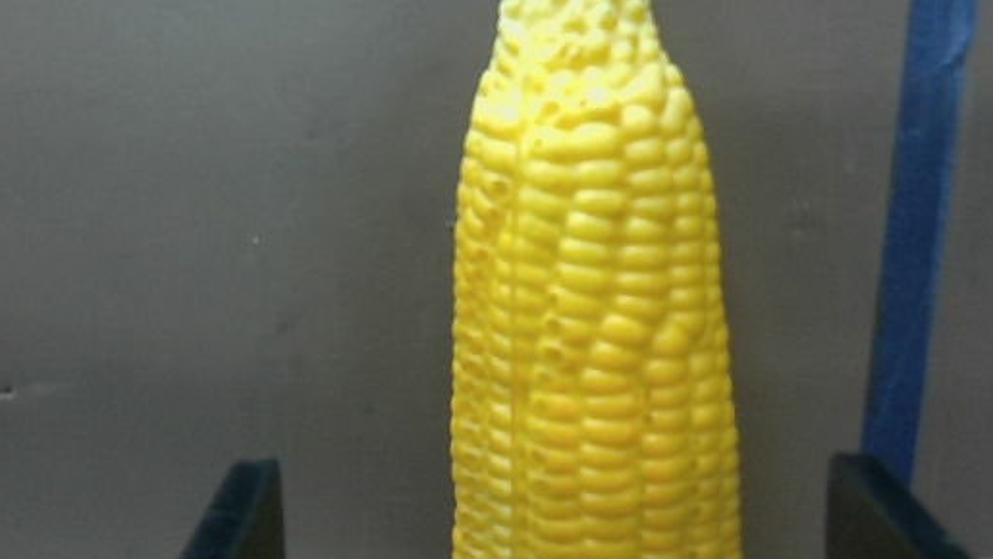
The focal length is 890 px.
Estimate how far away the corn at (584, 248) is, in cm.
14.3
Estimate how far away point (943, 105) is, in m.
0.157
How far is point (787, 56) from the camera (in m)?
0.161
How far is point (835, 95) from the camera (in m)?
0.161
